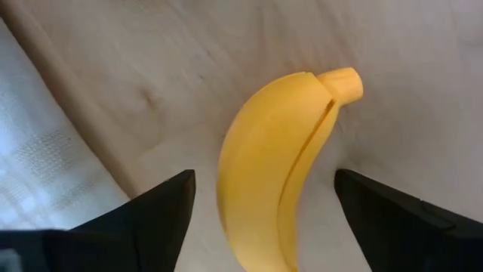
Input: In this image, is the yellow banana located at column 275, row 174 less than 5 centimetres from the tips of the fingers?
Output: Yes
